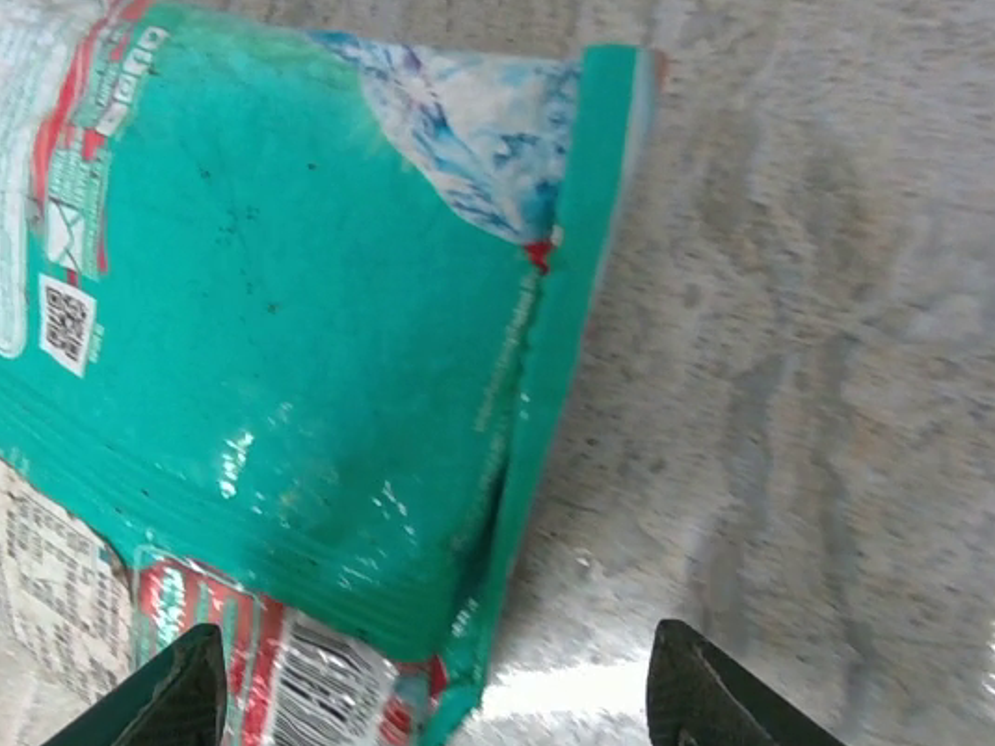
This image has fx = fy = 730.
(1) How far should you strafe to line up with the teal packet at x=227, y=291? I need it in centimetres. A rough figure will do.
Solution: left by 3 cm
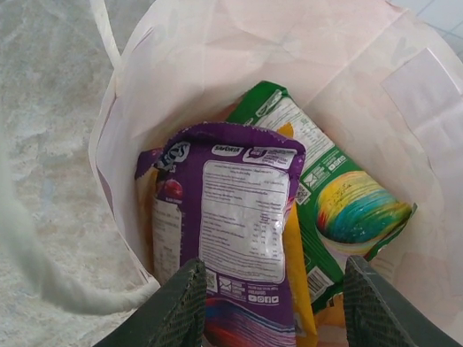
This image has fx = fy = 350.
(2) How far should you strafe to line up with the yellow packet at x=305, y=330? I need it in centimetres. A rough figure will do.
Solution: right by 2 cm
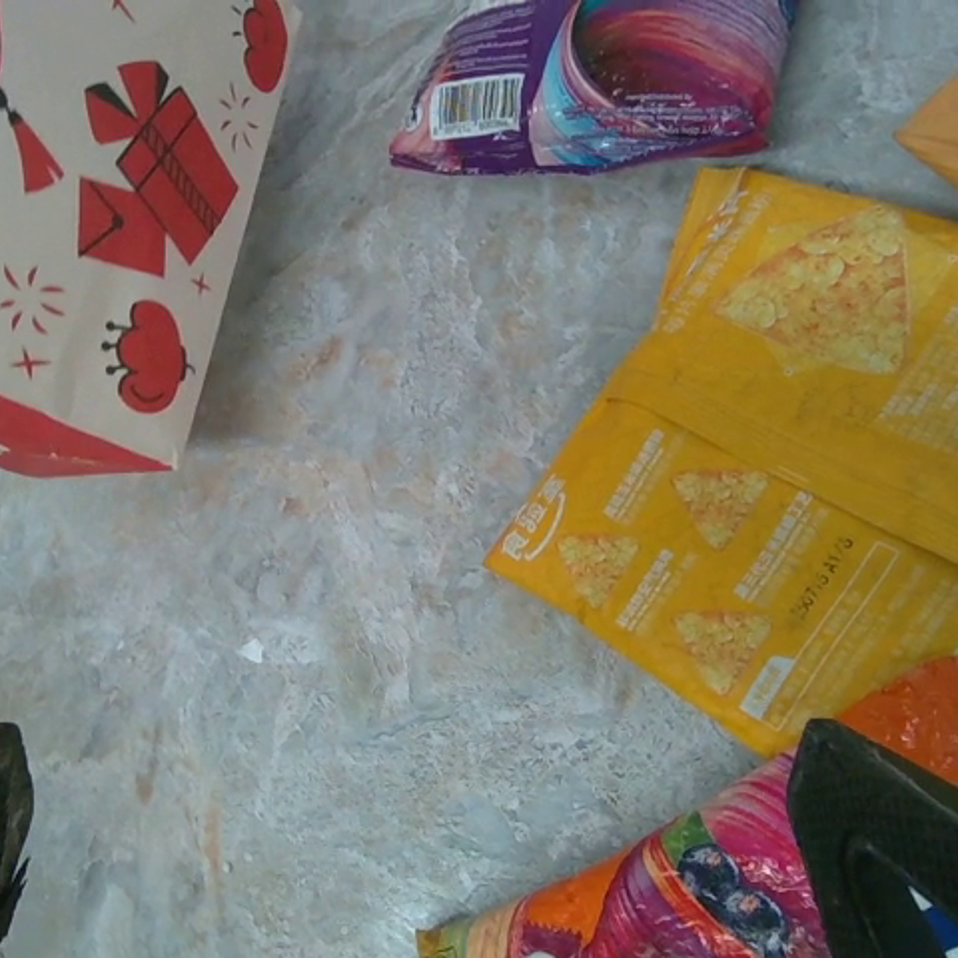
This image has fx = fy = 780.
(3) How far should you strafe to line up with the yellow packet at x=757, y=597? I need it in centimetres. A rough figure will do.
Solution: right by 8 cm
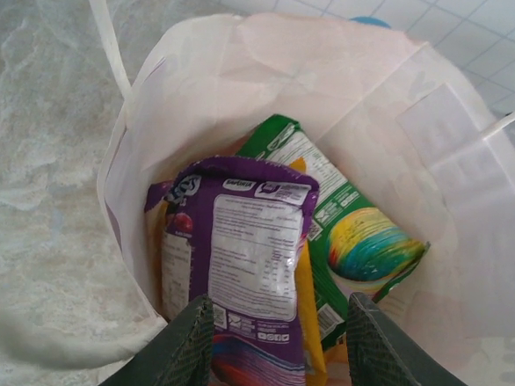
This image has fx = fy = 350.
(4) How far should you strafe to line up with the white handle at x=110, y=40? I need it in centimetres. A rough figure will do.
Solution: left by 20 cm
